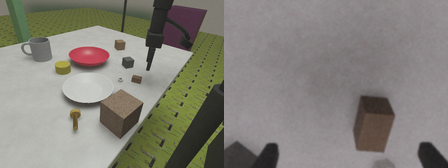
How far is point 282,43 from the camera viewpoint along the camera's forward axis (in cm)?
15.9

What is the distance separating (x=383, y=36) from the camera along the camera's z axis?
16.2 cm

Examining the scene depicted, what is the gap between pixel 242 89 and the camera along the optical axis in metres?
0.177

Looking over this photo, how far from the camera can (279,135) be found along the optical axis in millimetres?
204

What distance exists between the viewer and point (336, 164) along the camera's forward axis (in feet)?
0.744

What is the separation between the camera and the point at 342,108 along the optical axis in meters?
0.193
